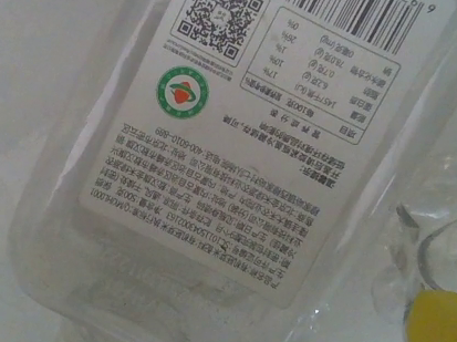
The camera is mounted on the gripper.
Should the gripper move right or left so that it ends up farther from the plastic bottle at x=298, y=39?
A. left B. right
Answer: A
Would the gripper need to travel left to come in line with the barcode, which stays still?
A. No B. Yes
Answer: A
Would advancing the gripper 20 millimeters along its pointing direction carry the fingertips beyond the point level with the barcode?
A. Yes B. No
Answer: B
